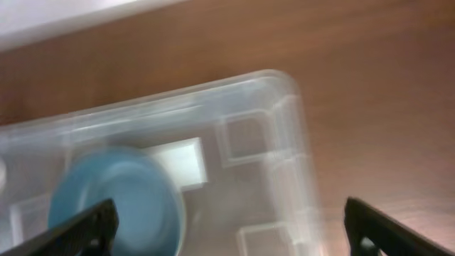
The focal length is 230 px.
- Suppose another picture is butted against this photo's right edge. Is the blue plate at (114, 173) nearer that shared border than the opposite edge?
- No.
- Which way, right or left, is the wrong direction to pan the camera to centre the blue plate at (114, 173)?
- Right.
